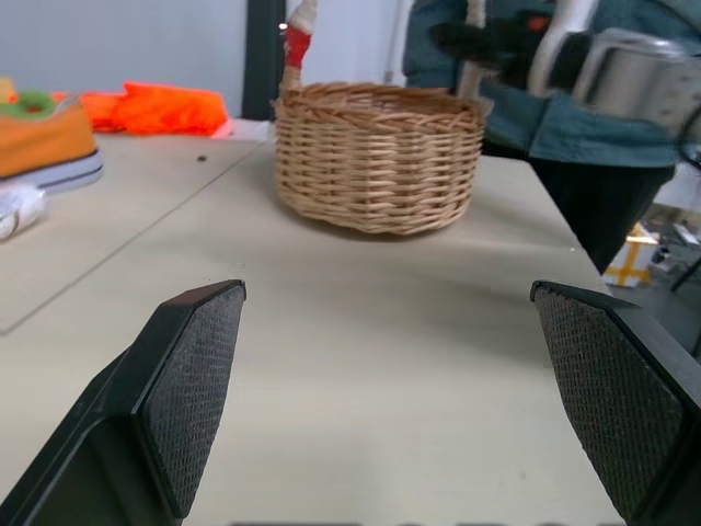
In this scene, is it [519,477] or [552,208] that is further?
[552,208]

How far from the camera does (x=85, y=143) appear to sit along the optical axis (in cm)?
41.1

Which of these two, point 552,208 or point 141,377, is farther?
point 552,208

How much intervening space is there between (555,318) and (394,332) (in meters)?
0.177

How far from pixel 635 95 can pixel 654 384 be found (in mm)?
325

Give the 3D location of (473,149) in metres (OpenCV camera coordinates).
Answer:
(0.111, -0.103, 0.383)

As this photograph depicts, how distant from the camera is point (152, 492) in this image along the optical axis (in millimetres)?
64

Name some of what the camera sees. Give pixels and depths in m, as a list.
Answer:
- basket [379,155]: 0.338 m

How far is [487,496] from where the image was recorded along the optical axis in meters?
0.179

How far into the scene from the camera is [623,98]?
31.1cm

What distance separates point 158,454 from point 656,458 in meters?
0.072

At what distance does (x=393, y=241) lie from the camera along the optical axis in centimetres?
37.7

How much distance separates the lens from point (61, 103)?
402 millimetres

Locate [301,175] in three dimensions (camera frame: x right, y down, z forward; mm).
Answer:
(-40, -76, 368)

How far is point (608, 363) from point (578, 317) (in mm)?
12

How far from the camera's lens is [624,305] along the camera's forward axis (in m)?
0.077

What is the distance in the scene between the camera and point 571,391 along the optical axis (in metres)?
0.086
